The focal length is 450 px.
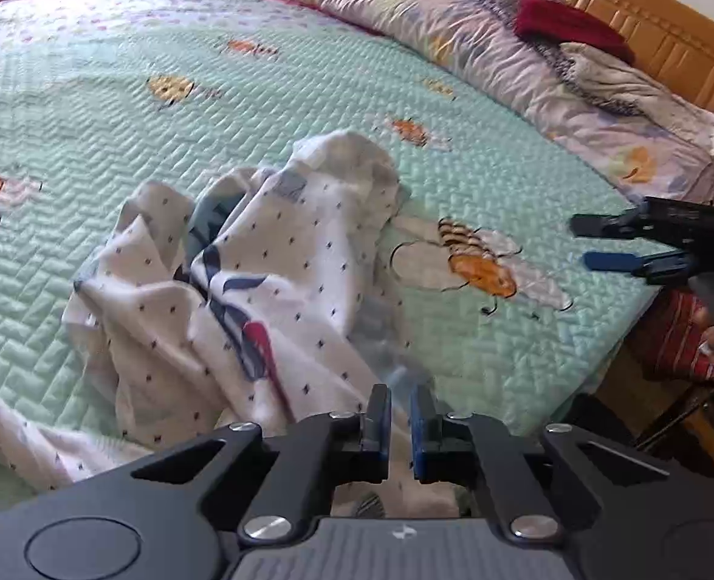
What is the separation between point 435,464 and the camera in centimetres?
9.7

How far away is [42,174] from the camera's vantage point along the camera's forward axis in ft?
1.178

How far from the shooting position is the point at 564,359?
358 mm

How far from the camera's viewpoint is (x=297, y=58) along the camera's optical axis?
0.809 m

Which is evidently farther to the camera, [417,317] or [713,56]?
[713,56]

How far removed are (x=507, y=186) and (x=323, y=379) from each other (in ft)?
1.516

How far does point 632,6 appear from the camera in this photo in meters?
1.027

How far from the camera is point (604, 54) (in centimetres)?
81.9

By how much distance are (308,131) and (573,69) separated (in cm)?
63.9

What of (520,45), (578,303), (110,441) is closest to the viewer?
(110,441)

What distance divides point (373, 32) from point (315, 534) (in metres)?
1.398

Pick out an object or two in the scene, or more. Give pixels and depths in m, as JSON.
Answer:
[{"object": "mint-green quilted bedspread", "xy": [337, 69], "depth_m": 0.807}, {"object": "dark red cloth", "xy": [568, 23], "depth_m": 0.855}, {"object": "floral duvet", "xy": [459, 26], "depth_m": 0.973}]

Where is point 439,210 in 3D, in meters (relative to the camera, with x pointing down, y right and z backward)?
(-0.086, 0.088, -0.481)

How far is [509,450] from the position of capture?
8.4 cm

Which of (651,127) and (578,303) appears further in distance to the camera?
(651,127)

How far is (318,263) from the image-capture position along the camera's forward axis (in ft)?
1.042

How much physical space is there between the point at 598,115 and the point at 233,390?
0.899 metres

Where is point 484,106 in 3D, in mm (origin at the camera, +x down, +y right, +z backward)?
(-399, 270, -900)
